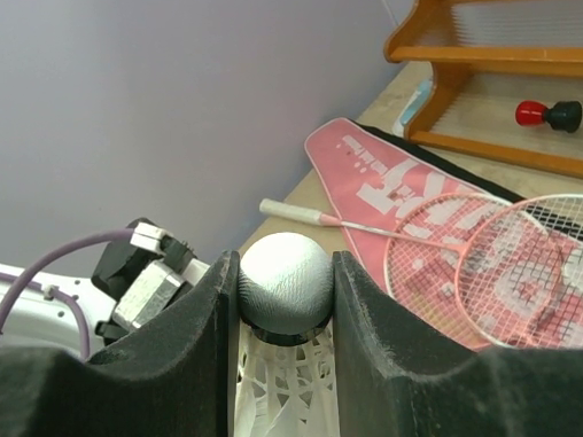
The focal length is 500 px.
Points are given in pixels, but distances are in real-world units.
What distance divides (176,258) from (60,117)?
1.777 ft

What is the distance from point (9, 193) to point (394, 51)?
604mm

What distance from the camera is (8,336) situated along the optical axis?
45.3 cm

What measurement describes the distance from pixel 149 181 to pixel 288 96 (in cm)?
29.9

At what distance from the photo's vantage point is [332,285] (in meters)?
0.136

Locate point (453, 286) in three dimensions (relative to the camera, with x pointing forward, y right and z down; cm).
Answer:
(59.7, 19.4, 8.1)

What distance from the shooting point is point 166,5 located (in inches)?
30.06

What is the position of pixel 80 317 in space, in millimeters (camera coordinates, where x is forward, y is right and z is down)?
(425, -180, 84)

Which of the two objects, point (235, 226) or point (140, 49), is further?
point (235, 226)

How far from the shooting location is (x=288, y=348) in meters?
0.137

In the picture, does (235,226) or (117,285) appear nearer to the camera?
(117,285)

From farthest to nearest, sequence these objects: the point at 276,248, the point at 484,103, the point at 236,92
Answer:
the point at 236,92, the point at 484,103, the point at 276,248

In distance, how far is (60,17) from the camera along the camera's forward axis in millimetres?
695

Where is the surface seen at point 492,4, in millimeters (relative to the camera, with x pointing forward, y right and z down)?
(690, 283, -302)

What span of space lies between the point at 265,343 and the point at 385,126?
0.817 meters

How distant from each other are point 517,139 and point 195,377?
2.388 feet

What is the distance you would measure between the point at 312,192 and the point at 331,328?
30.04 inches

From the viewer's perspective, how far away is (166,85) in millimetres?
802

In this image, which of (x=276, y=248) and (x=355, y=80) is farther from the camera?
(x=355, y=80)

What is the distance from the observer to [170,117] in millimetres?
821

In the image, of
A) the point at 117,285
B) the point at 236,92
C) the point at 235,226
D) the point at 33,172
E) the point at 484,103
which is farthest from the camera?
the point at 235,226

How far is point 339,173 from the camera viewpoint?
85.7cm

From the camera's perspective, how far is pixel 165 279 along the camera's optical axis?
11.52 inches
